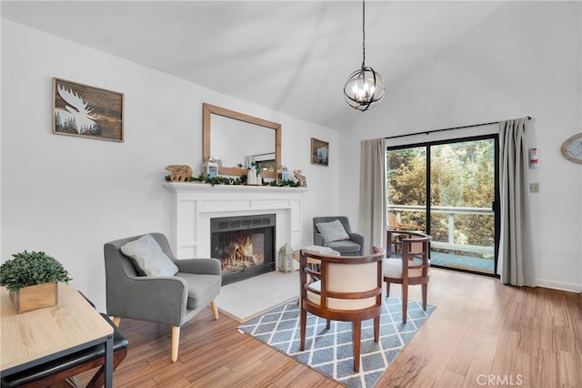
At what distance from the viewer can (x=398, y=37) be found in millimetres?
3822

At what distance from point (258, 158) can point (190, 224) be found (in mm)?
1429

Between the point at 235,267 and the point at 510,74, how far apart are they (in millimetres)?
4643

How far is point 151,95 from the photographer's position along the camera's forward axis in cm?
302

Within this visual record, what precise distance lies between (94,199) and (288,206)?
8.56 feet

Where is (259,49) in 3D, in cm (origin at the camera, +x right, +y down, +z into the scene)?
(-36, -166, 326)

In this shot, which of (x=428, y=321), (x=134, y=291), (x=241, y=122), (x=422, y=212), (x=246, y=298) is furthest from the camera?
(x=422, y=212)

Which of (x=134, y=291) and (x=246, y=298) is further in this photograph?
(x=246, y=298)

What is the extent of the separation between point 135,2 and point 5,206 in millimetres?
1932

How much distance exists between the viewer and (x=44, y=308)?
134 cm

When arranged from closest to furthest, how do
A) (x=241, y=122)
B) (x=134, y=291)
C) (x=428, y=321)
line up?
(x=134, y=291) → (x=428, y=321) → (x=241, y=122)

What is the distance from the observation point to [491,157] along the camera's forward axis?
164 inches

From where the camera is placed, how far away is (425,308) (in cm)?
291

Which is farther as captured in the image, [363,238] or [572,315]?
[363,238]

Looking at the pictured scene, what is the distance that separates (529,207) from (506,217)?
29cm

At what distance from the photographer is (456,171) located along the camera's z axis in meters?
4.46

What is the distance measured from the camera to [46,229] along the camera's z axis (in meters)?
2.39

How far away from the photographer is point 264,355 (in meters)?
2.15

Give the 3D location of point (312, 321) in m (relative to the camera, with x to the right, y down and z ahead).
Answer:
(0.20, 1.21, 2.70)

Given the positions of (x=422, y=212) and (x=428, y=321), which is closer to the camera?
(x=428, y=321)

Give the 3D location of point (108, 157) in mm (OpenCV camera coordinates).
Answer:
(-1744, -352, 2715)

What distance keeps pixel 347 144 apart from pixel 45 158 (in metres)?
4.60

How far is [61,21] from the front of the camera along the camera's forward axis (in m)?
2.33
